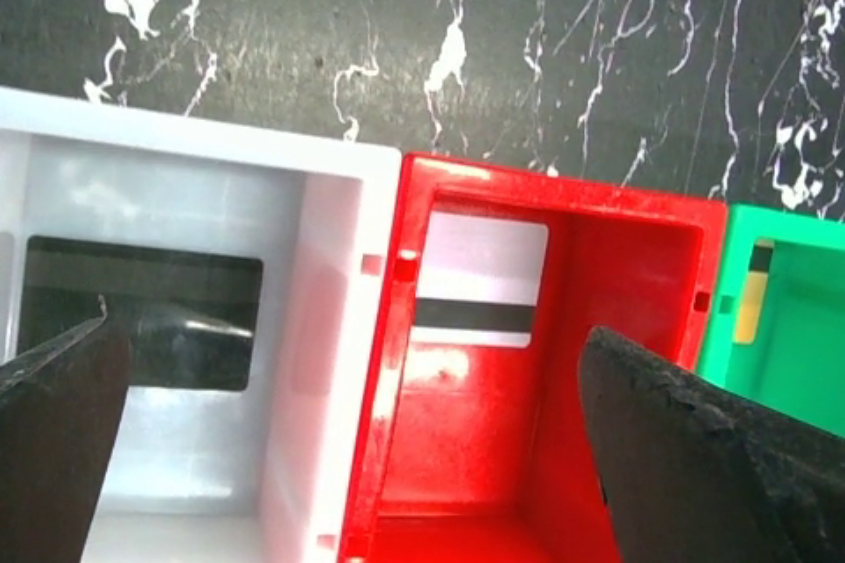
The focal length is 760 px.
From where the picture was taken, the white bin at x=215, y=535 is about 29.1cm away.
The TCP must translate sideways to align with the white bin at x=215, y=535, by 5.3cm left.
Along the camera's viewing axis, the red bin at x=536, y=257 is 32.5cm out.
For alignment with the red bin at x=536, y=257, the direction of travel is right.
